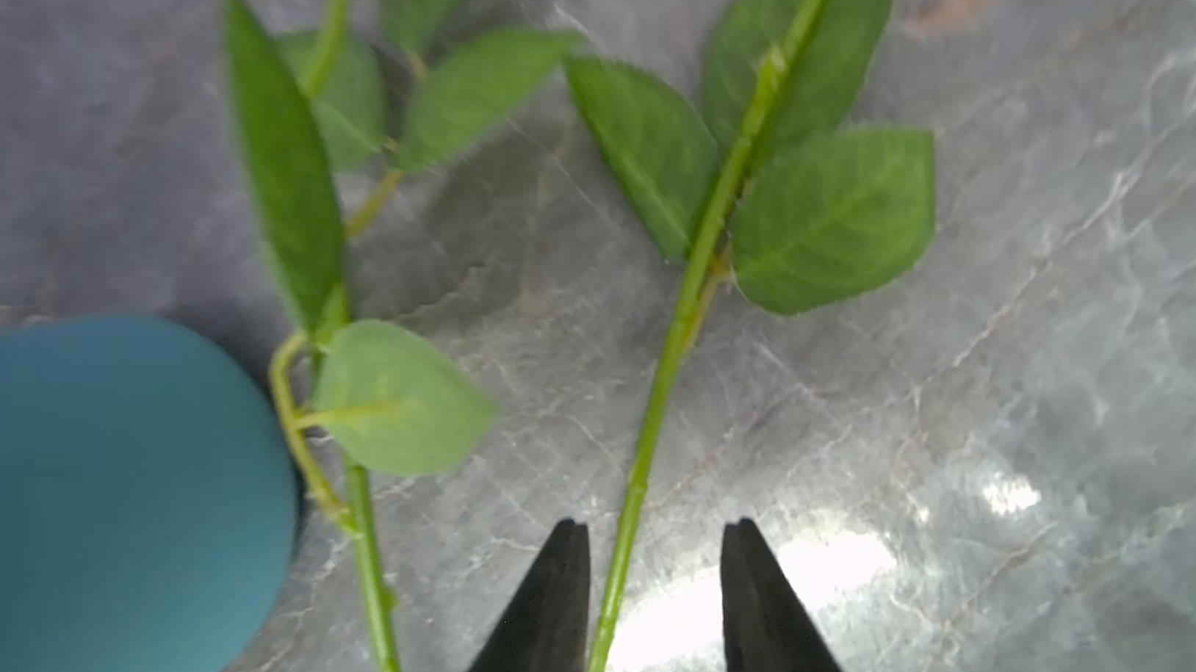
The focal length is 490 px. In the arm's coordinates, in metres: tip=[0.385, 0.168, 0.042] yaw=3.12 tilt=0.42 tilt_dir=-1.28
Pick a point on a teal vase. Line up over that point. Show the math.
Teal vase: at (120, 495)
Spot straight below the gripper: (669, 471)
Error right in the image: about -0.106 m
Error up in the image: about 0.009 m, after correcting for the viewing angle (in raw pixels, the point is below the landing spot)
Image right, in the arm's axes = (cos(yaw), sin(yaw)) = (cos(3.12), sin(3.12)) = (-1.000, 0.022)
Image up, in the arm's axes = (-sin(yaw), cos(yaw)) = (-0.022, -1.000)
Move = error right * image right + error up * image up = -0.106 * (-1.000, 0.022) + 0.009 * (-0.022, -1.000) = (0.106, -0.011) m
Goal = tip + move = (0.385, 0.168) + (0.106, -0.011) = (0.491, 0.157) m
Length of the move = sqrt(0.106^2 + (-0.011)^2) = 0.107 m
Lined up before moving (within 0.02 m)? 0.107 >= 0.02, so no
